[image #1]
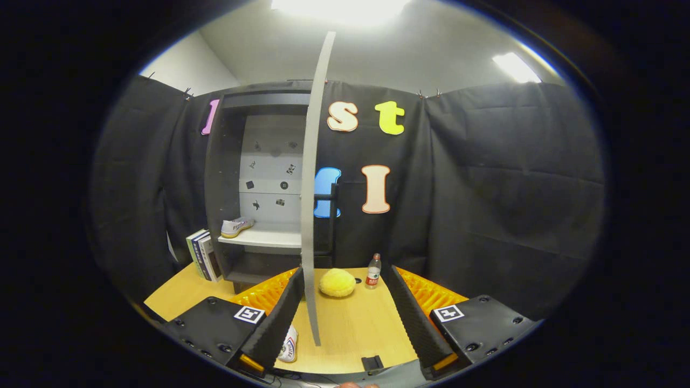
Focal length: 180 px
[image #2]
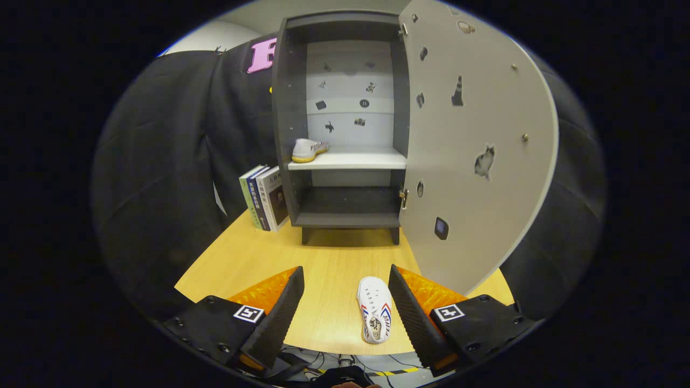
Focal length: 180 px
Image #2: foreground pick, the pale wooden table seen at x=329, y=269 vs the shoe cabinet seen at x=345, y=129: the pale wooden table
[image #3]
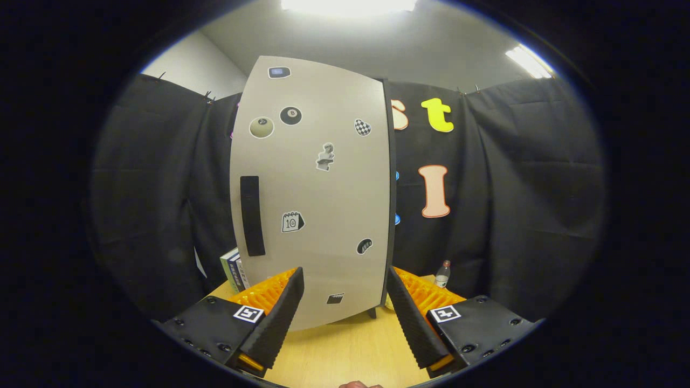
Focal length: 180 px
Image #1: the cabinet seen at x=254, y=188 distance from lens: 75.9 centimetres
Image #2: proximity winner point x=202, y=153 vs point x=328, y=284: point x=328, y=284
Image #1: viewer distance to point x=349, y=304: 63.7 centimetres
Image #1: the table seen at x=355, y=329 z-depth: 47.8 centimetres
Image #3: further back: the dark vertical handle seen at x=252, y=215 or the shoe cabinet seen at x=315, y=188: the shoe cabinet
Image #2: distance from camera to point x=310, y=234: 63.9 centimetres
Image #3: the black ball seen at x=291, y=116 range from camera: 28.0 centimetres
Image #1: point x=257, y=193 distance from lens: 76.7 centimetres
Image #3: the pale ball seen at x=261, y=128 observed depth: 25.1 centimetres
